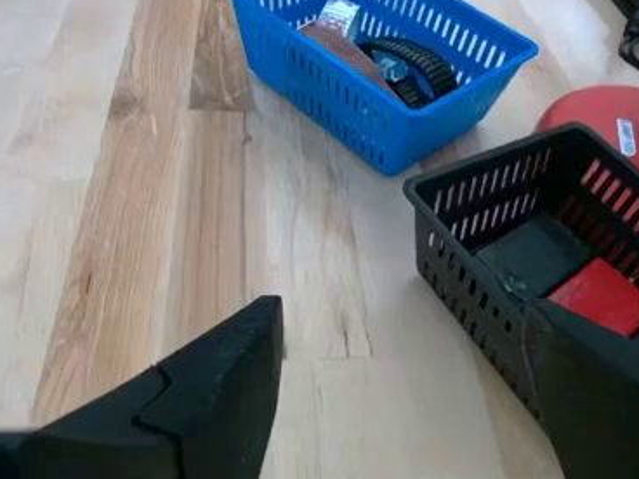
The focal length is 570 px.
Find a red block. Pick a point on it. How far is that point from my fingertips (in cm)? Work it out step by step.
Where the fingertips would meet: at (406, 321), depth ≈ 10.9 cm
Red block: at (599, 294), depth ≈ 25.5 cm
Ahead = object depth − fingertip depth = 25.5 − 10.9 = 14.6 cm
Right of the fingertips ≈ 10.2 cm
Down from the fingertips ≈ 1.3 cm
Total distance = √(ahead² + right² + down²) = √(14.6² + 10.2² + 1.3²) = 17.9 cm
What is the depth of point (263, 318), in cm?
9.4
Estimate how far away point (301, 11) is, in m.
0.374
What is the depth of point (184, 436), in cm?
6.1
